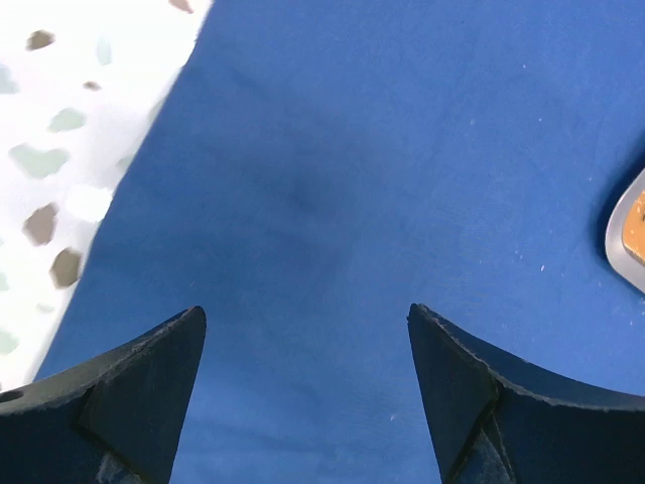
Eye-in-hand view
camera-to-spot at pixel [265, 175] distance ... 0.193 m.
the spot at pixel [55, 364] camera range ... 0.200 m.
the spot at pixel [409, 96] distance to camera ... 0.194 m.
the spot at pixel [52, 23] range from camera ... 0.157 m.
